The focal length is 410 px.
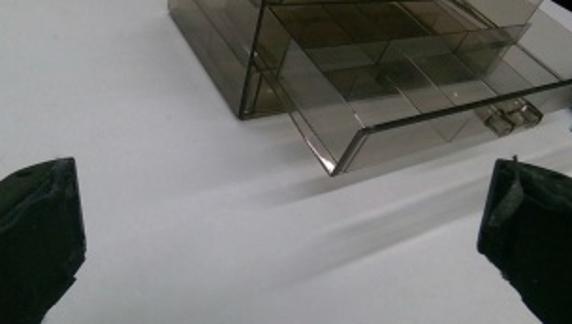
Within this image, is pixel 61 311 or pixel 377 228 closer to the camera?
pixel 61 311

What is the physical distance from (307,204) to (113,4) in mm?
222

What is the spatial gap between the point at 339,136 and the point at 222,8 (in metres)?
0.109

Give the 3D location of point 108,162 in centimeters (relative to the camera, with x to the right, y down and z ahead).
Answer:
(-8.6, 0.0, 19.0)

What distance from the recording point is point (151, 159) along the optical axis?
198mm

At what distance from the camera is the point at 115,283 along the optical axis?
14.9 centimetres

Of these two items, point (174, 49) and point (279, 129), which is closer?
point (279, 129)

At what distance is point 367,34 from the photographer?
243 mm

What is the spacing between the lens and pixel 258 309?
0.158 metres

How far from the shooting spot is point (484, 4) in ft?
0.917

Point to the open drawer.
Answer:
(439, 93)

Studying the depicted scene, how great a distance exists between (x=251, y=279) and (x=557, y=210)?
4.67 inches

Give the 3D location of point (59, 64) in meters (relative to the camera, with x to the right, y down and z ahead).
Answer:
(-0.138, -0.059, 0.237)

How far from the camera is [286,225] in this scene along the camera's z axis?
0.629 feet

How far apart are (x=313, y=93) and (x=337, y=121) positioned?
0.80 inches

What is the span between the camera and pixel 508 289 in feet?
0.663

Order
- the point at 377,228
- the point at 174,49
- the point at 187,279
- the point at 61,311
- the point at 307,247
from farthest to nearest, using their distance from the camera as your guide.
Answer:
the point at 174,49
the point at 377,228
the point at 307,247
the point at 187,279
the point at 61,311

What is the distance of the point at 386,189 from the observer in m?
0.228
